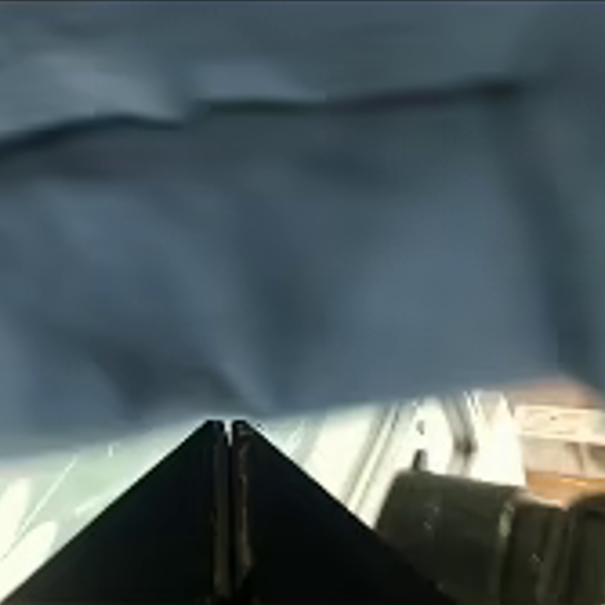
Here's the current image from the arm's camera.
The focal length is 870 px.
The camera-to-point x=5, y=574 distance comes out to 0.266 m.
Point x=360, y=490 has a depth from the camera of 0.496 m.
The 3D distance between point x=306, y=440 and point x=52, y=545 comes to 0.180 m.
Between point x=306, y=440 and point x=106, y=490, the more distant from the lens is point x=306, y=440.
